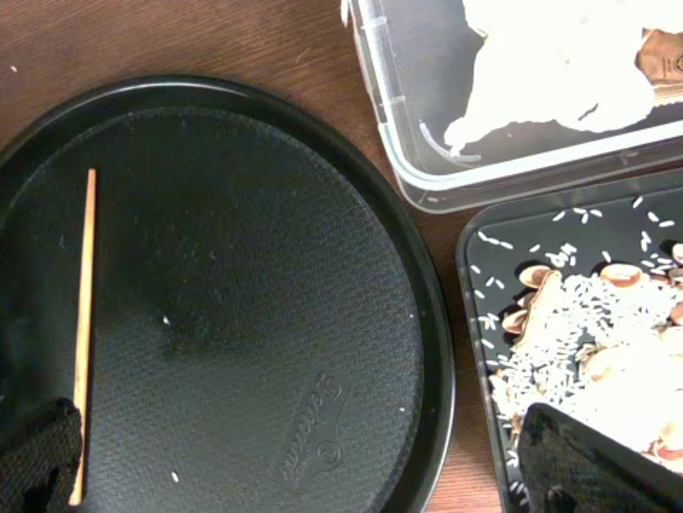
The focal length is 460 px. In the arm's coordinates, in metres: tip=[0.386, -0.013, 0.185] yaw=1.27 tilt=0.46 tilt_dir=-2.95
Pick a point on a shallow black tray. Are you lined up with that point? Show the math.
Shallow black tray: at (271, 406)
Spot straight below the gripper: (370, 307)
Error right in the picture ≈ -0.062 m
Error up in the picture ≈ -0.066 m
Picture right, in the arm's axes = (cos(yaw), sin(yaw)) = (cos(1.27), sin(1.27)) = (0.296, 0.955)
Picture up, in the arm's axes = (-sin(yaw), cos(yaw)) = (-0.955, 0.296)
Move = error right · picture right + error up · picture up = -0.062 · (0.296, 0.955) + (-0.066) · (-0.955, 0.296) = (0.045, -0.079) m
New position = tip + move = (0.386, -0.013) + (0.045, -0.079) = (0.431, -0.092) m
Distance to move = √(0.045² + (-0.079)²) = 0.091 m
Lined up (within 0.02 m)? 0.091 ≥ 0.02, so no
